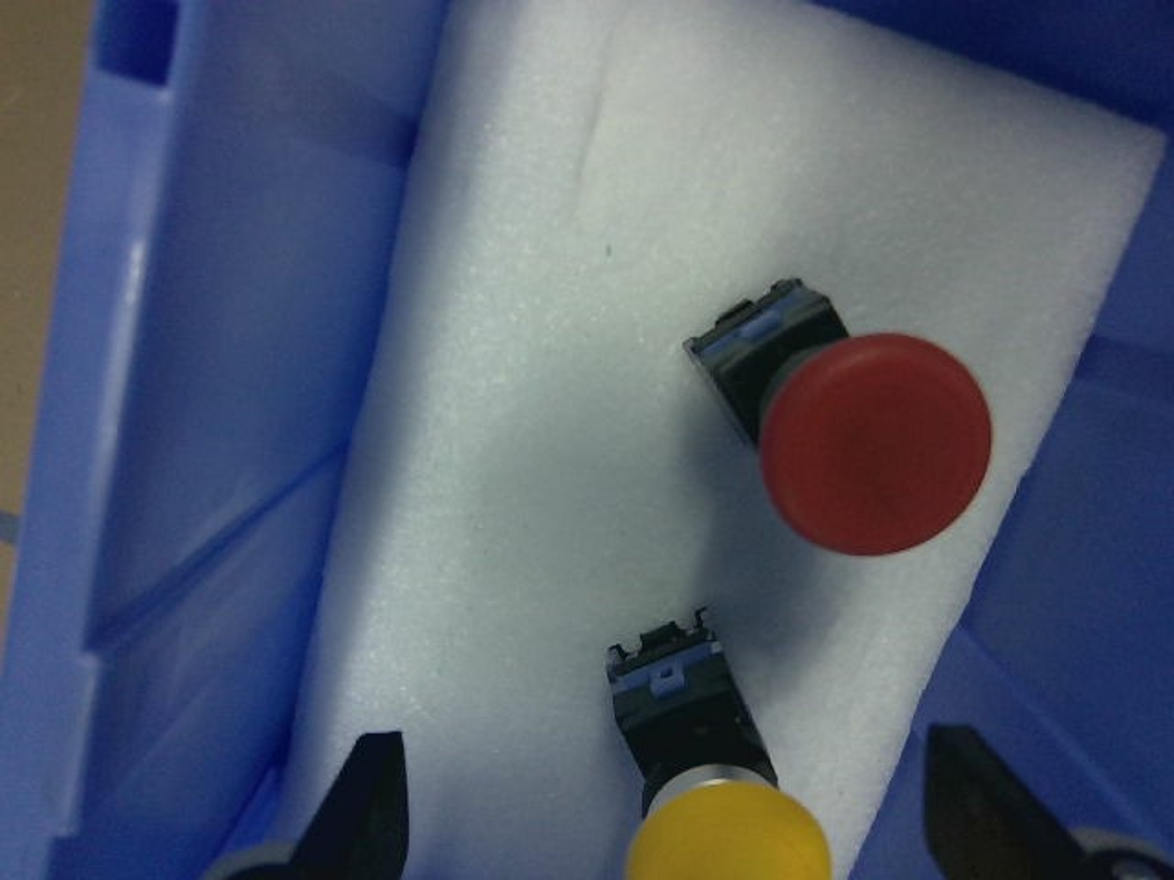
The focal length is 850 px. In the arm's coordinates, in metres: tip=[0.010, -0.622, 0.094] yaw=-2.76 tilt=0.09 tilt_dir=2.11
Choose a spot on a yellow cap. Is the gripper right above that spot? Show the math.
Yellow cap: pixel (727, 829)
Going straight down, the gripper lands at: (635, 604)
Error right in the picture ≈ 0.012 m
Error up in the picture ≈ -0.012 m
Picture right, in the arm's axes = (cos(yaw), sin(yaw)) = (cos(-2.76), sin(-2.76)) = (-0.928, -0.372)
Picture up, in the arm's axes = (-sin(yaw), cos(yaw)) = (0.372, -0.928)
Move = error right × picture right + error up × picture up = 0.012 × (-0.928, -0.372) + (-0.012) × (0.372, -0.928) = (-0.016, 0.007) m
New position = tip + move = (0.010, -0.622) + (-0.016, 0.007) = (-0.006, -0.615) m
Length of the move = √((-0.016)² + 0.007²) = 0.017 m
Lined up (within 0.02 m)? 0.017 < 0.02, so yes
